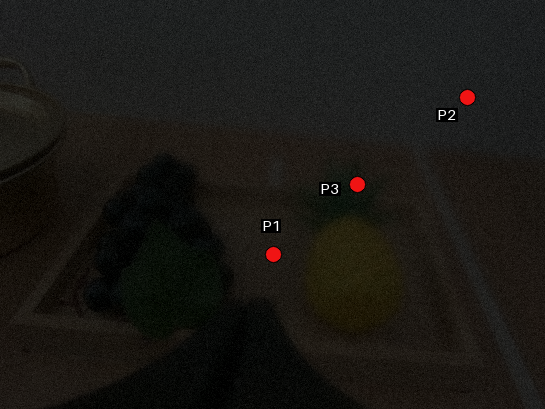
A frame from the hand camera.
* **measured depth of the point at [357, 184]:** 40.1 cm
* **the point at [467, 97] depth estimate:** 44.2 cm
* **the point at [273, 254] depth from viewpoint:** 30.3 cm
